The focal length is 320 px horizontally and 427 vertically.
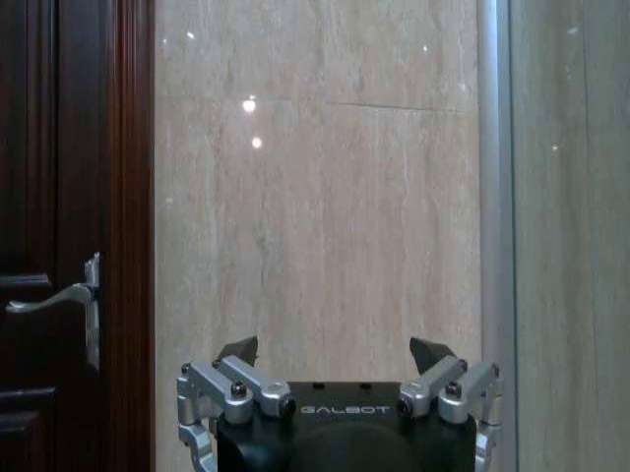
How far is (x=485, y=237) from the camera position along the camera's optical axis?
53.1 centimetres

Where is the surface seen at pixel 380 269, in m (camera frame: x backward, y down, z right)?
(-0.513, 0.033, 0.101)

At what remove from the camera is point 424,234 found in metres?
0.524

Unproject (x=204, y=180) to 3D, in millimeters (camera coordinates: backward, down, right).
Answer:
(-477, -69, -168)

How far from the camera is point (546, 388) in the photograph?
54.2 centimetres

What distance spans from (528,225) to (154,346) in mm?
589

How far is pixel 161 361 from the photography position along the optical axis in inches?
18.37

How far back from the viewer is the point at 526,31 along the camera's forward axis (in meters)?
0.512

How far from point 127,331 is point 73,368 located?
19.3 cm

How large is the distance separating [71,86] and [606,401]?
100.8cm

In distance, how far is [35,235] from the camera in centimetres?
53.6

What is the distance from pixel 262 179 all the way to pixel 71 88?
0.361 m

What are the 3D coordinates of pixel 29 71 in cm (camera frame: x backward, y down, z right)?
(-53.6, -21.5, -48.0)

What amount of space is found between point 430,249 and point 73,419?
63.7cm

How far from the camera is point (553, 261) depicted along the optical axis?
1.800ft

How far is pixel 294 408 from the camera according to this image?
5.13 inches

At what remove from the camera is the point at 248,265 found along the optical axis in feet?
1.589

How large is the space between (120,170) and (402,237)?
16.65 inches
